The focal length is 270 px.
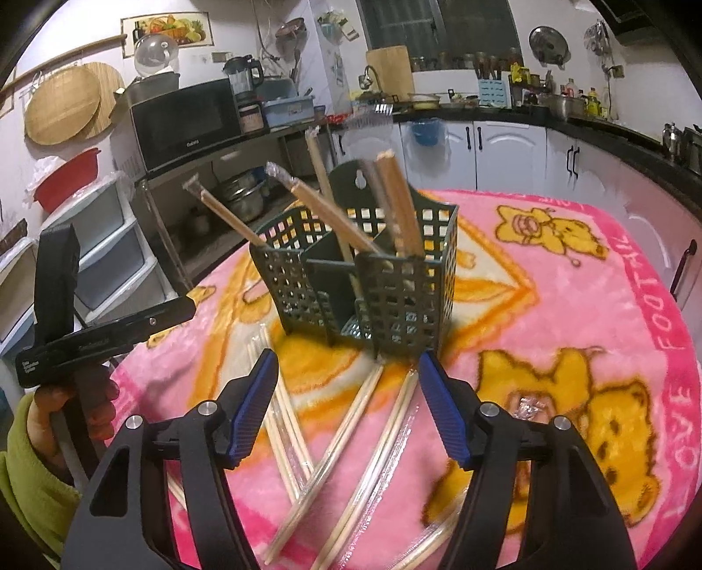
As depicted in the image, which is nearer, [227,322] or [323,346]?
[323,346]

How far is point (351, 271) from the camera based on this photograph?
0.664 feet

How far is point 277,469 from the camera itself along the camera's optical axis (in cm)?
17.3

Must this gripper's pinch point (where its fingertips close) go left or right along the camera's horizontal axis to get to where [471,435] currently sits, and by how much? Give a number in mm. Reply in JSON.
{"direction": "right", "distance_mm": 36}

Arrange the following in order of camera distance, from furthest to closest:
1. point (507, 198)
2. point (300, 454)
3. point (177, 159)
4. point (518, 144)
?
1. point (518, 144)
2. point (177, 159)
3. point (507, 198)
4. point (300, 454)

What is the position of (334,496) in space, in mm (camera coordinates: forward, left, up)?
(150, 10, -148)

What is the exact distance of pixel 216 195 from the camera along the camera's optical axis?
1.024 metres

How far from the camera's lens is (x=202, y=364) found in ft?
0.927

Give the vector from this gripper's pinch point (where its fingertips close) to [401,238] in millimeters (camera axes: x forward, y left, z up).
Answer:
(31, -31, 67)

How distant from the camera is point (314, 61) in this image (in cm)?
139.4

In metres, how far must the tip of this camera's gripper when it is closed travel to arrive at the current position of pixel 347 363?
0.125

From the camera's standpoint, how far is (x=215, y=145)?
79.4cm

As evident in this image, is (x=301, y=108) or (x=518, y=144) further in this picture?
(x=301, y=108)

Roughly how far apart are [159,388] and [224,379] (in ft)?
0.342

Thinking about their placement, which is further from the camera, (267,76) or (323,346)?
(267,76)

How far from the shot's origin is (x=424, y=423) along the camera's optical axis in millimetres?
185

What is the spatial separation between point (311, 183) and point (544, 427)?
1.590 meters

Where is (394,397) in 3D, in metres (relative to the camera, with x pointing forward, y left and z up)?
(0.210, -0.038, -0.091)

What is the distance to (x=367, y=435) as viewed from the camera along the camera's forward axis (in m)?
0.187

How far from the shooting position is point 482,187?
1.307 m

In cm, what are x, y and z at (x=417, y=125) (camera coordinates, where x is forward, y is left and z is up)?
(119.1, -35.8, 85.6)

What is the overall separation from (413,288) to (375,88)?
187.6cm

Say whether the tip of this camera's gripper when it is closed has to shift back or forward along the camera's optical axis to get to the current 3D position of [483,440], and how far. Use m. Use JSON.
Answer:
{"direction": "back", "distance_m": 0.065}

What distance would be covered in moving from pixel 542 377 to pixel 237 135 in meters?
1.103

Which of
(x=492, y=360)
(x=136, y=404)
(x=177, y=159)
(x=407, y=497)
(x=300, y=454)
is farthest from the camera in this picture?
(x=177, y=159)

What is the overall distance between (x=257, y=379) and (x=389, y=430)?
133mm

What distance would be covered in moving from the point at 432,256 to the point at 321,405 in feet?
0.571
